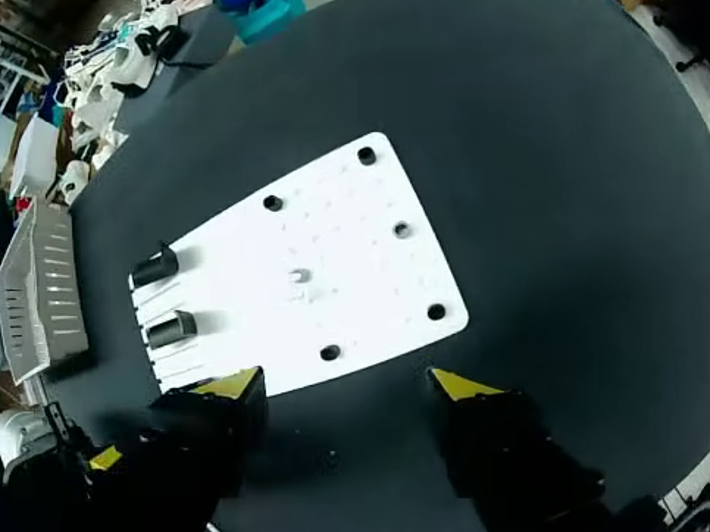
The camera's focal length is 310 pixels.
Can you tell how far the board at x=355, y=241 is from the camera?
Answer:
Around 22.2 cm
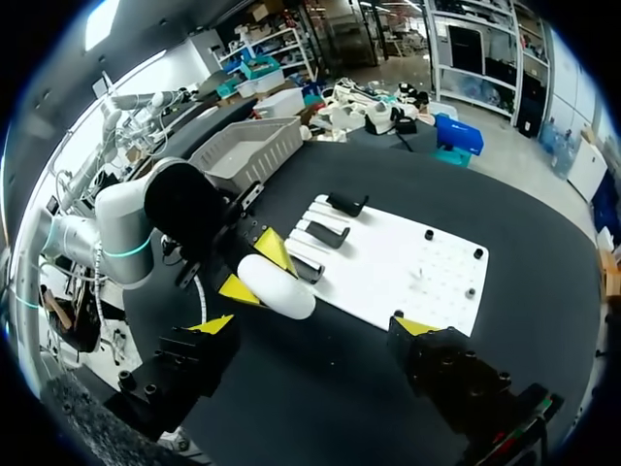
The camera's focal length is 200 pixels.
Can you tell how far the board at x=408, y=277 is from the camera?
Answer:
Around 24.0 cm
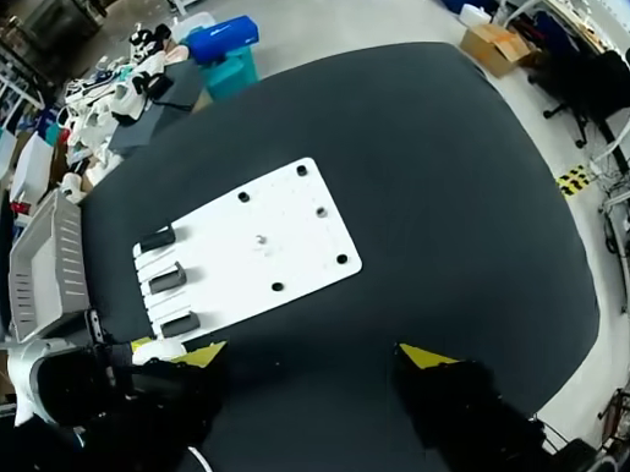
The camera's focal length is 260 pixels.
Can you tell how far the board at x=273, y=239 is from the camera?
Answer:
Around 30.8 cm
